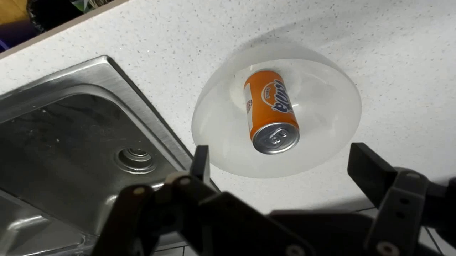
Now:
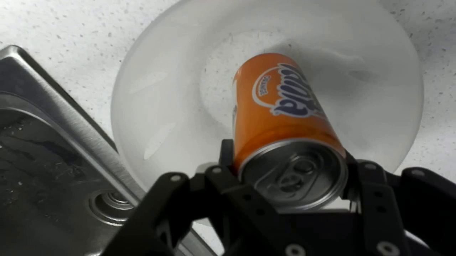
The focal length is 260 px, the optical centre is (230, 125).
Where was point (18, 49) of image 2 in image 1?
[108, 57]
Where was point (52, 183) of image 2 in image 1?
[86, 140]
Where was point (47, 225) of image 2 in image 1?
[79, 173]
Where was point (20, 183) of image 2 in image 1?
[57, 140]
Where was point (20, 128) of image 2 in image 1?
[64, 98]
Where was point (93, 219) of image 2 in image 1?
[116, 168]
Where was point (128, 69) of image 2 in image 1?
[208, 92]
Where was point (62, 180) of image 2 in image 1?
[94, 138]
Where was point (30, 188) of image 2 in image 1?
[66, 144]
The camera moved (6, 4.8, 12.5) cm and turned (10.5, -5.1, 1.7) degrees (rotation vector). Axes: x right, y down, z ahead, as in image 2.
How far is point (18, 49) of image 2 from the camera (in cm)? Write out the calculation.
Same point in image 1: (108, 57)
Lens distortion: small
Corrected for the turn = (108, 57) rotated by (-10.5, 5.1, -1.7) degrees = (137, 111)
Parallax in x = 137 − 18 = 119 px
Pixels from centre = 137 − 230 = -93 px
Depth = (focal length × move right − pixels from centre × move ahead) ÷ parallax = (260 × 6 − (-93) × 12.5) ÷ 119 = (1560 − (-1162.5)) ÷ 119 = 2722.5 ÷ 119 = 22.9 cm
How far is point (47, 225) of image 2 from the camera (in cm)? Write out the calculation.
Same point in image 1: (79, 173)
Lens distortion: small
Corrected for the turn = (79, 173) rotated by (-10.5, 5.1, -1.7) degrees = (104, 225)
Parallax in x = 104 − 47 = 57 px
Pixels from centre = 104 − 230 = -126 px
Depth = (focal length × move right − pixels from centre × move ahead) ÷ parallax = (260 × 6 − (-126) × 12.5) ÷ 57 = (1560 − (-1575)) ÷ 57 = 3135 ÷ 57 = 55.0 cm
